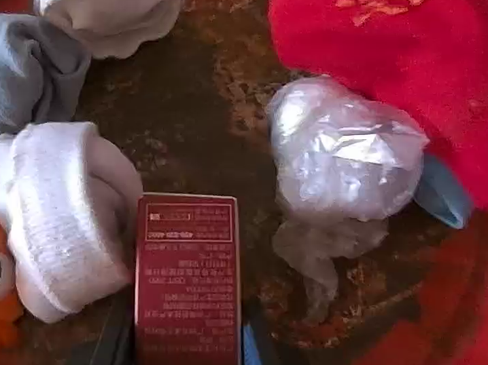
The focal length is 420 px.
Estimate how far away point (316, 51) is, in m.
0.121
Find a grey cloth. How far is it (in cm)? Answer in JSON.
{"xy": [11, 70], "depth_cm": 13.8}
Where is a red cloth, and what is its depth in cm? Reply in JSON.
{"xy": [381, 12], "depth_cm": 9.8}
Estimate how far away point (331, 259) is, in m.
0.137
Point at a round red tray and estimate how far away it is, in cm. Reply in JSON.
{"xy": [446, 315], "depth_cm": 13.4}
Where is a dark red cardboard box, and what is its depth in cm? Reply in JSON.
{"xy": [189, 236], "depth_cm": 10.8}
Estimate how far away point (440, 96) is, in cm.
9.9
